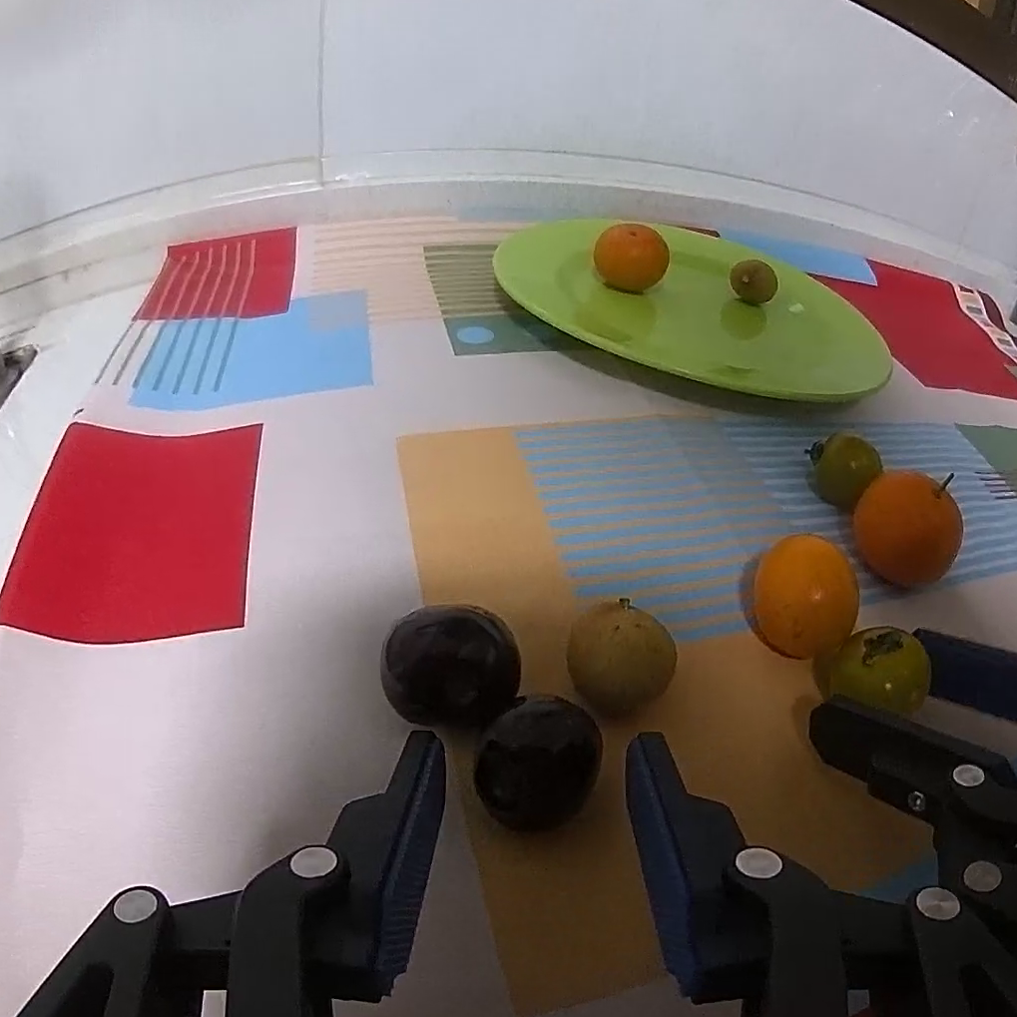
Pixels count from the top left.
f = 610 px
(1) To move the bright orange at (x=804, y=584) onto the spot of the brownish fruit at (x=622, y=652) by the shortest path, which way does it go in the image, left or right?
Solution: left
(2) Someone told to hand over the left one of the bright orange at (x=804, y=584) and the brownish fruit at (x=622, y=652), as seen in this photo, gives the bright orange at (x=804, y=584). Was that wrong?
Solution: yes
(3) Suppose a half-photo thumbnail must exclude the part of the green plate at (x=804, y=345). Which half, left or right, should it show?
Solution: left
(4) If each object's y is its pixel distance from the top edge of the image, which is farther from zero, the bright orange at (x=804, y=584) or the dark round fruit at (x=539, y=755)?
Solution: the dark round fruit
